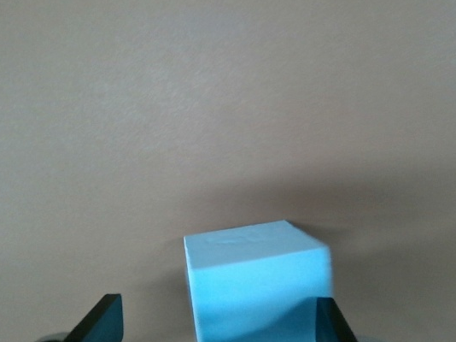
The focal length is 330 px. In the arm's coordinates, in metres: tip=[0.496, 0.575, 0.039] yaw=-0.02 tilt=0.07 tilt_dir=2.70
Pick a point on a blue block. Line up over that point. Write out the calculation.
Blue block: at (255, 305)
Spot straight below the gripper: (222, 303)
Gap right in the picture ~ 0.017 m
Gap up in the picture ~ 0.009 m
Picture right, in the arm's axes = (cos(yaw), sin(yaw)) = (cos(-0.02), sin(-0.02)) = (1.000, -0.020)
Picture up, in the arm's axes = (-sin(yaw), cos(yaw)) = (0.020, 1.000)
Move = gap right * picture right + gap up * picture up = 0.017 * (1.000, -0.020) + 0.009 * (0.020, 1.000) = (0.017, 0.009) m
Goal = tip + move = (0.496, 0.575) + (0.017, 0.009) = (0.513, 0.584) m
Distance to move = sqrt(0.017**2 + 0.009**2) = 0.019 m
Lined up to begin with (within 0.02 m)? 0.019 < 0.02, so yes
